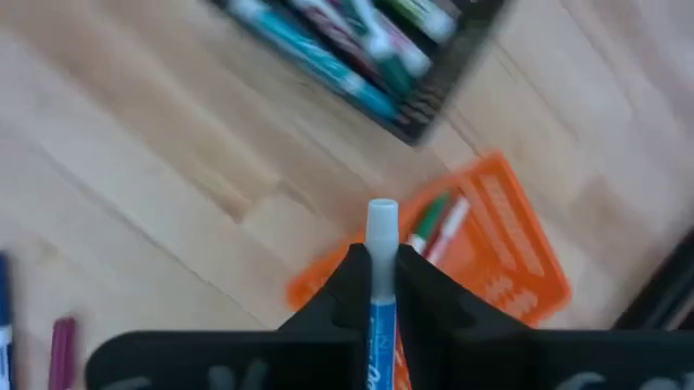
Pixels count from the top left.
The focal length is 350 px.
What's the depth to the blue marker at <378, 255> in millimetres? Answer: 98
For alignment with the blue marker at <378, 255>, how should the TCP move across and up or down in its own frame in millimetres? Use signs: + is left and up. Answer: +2, +6
